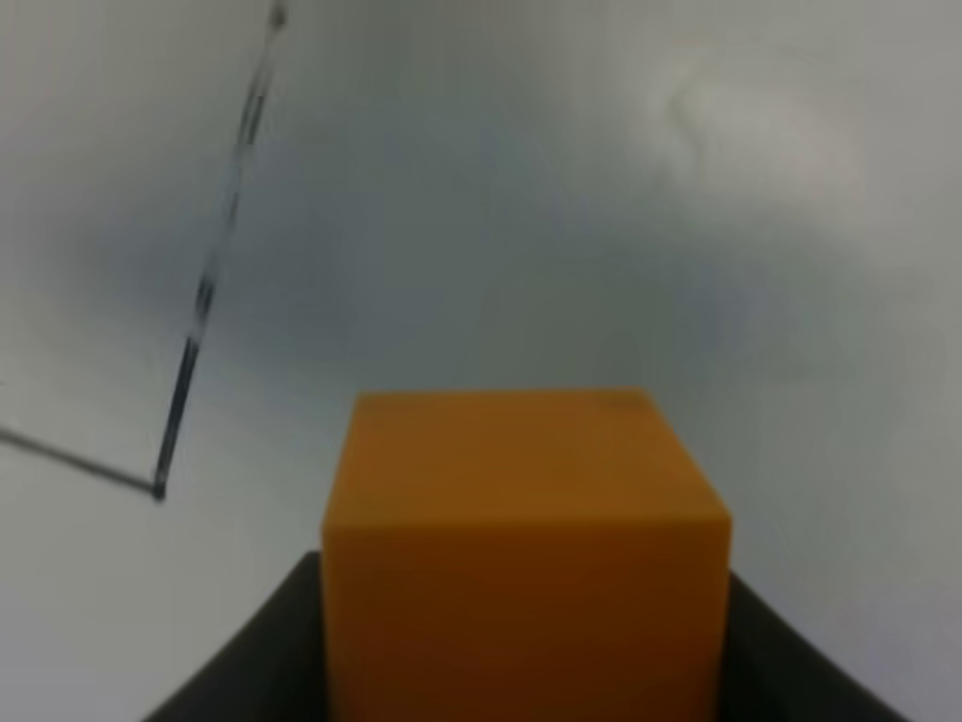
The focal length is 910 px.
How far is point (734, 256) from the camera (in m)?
0.170
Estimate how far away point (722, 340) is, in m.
0.176
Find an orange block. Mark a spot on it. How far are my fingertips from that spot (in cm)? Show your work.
Where the fingertips would meet: pixel (514, 589), depth ≈ 12.4 cm
Orange block: pixel (526, 542), depth ≈ 8.6 cm
Forward = object depth − fingertip depth = 8.6 − 12.4 = -3.8 cm
Right of the fingertips ≈ 0.0 cm
Down from the fingertips ≈ -1.4 cm
Distance = √(forward² + right² + down²) = √((-3.8)² + 0.0² + (-1.4)²) = 4.0 cm
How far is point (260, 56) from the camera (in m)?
0.167
